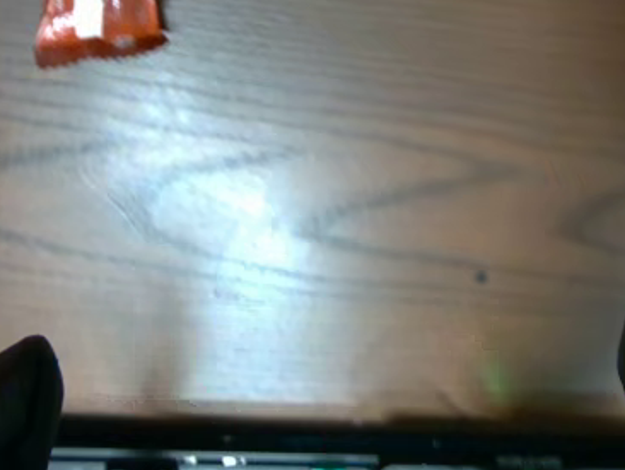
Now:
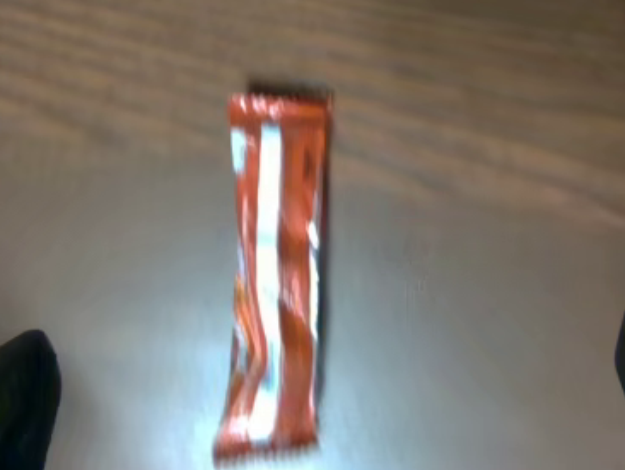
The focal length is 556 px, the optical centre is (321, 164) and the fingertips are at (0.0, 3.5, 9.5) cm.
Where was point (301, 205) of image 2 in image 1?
out of view
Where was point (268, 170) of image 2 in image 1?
out of view
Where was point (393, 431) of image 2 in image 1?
[253, 24]
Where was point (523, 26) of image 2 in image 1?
out of view
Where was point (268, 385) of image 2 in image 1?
out of view
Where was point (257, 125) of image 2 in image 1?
out of view
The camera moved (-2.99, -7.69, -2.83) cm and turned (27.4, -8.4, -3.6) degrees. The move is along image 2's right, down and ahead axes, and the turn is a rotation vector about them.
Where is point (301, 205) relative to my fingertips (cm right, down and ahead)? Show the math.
In image 1: out of view, so can't triangulate
Depth ≈ 27.0 cm
Right of the camera = (x - centre x) × depth / focal length = (301 - 321) × 27.0 / 556 = -1.0 cm
Down from the camera = (y - centre y) × depth / focal length = (205 - 164) × 27.0 / 556 = 2.0 cm
Offset = (right, down, depth) - fingertips = (-1.0, 2.0, 27.0) - (0.0, 3.5, 9.5) = (-1.0, -1.5, 17.5) cm
If I closed now, would that point be between the fingertips? no
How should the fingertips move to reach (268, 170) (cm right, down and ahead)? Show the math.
In image 1: out of view, so can't triangulate
Depth ≈ 26.8 cm
Right of the camera = (x - centre x) × depth / focal length = (268 - 321) × 26.8 / 556 = -2.6 cm
Down from the camera = (y - centre y) × depth / focal length = (170 - 164) × 26.8 / 556 = 0.3 cm
Offset = (right, down, depth) - fingertips = (-2.6, 0.3, 26.8) - (0.0, 3.5, 9.5) = (-2.6, -3.2, 17.3) cm
If I closed now, would that point be between the fingertips? no
